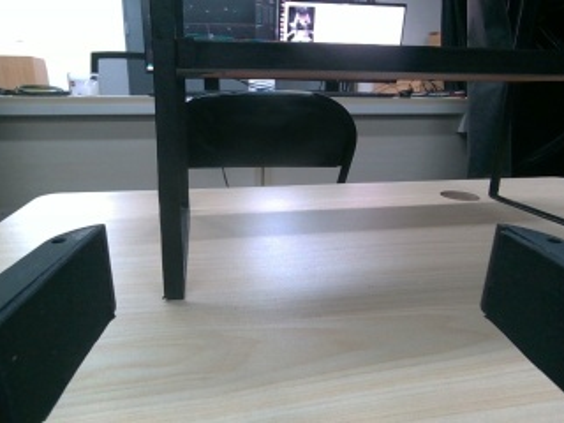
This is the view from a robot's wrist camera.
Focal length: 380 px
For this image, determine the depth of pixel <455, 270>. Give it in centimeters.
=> Close to 33.5 centimeters.
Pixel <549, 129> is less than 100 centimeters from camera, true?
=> No.
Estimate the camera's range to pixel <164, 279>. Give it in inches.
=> I'd estimate 10.6 inches.
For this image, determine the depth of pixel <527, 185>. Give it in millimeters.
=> I'd estimate 629 millimeters.
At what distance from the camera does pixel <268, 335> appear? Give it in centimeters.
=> Roughly 23.8 centimeters from the viewpoint.
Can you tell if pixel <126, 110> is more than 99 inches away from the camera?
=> No.
